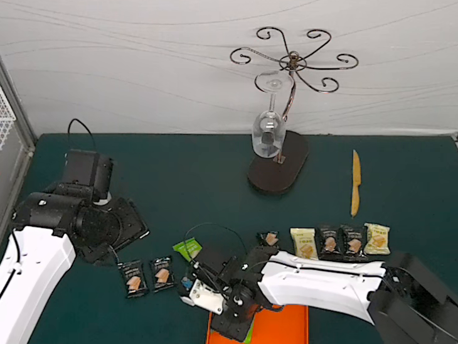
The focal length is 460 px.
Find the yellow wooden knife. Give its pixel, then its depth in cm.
(356, 171), 116.5 cm
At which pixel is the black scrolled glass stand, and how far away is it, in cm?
(276, 175), 115.5 cm
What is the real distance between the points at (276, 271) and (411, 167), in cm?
68.8
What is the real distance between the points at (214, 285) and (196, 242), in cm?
29.3
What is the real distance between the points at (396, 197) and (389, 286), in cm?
60.5
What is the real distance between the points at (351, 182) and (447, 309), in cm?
62.0
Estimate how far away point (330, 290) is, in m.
0.566
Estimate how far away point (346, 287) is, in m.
0.553
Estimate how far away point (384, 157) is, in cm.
120.0
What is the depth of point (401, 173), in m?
1.167
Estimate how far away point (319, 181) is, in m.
1.145
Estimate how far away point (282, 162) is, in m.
1.164
